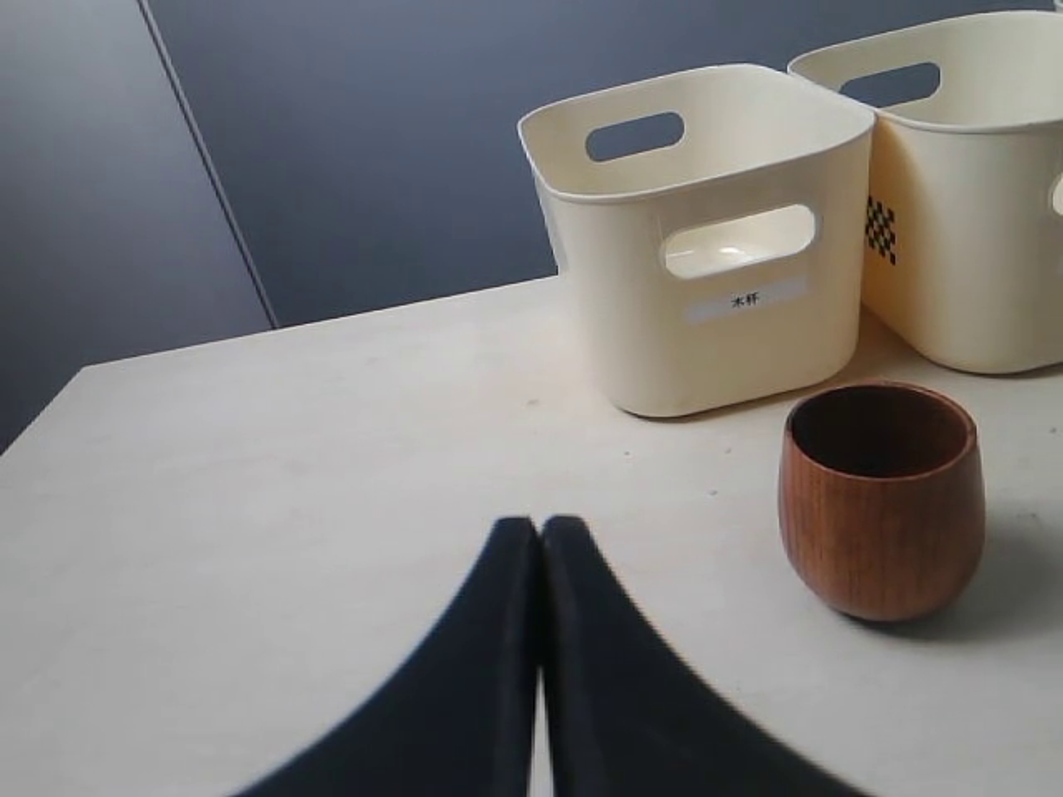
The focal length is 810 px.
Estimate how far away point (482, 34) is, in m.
0.999
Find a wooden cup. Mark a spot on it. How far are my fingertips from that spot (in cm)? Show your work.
Where the fingertips would meet: pixel (539, 579), depth ≈ 12.0 cm
Wooden cup: pixel (879, 498), depth ≈ 30.4 cm
Forward = object depth − fingertip depth = 30.4 − 12.0 = 18.4 cm
Right of the fingertips ≈ 12.8 cm
Down from the fingertips ≈ 1.9 cm
Distance = √(forward² + right² + down²) = √(18.4² + 12.8² + 1.9²) = 22.5 cm
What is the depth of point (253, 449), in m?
0.577
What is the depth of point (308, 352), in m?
0.695
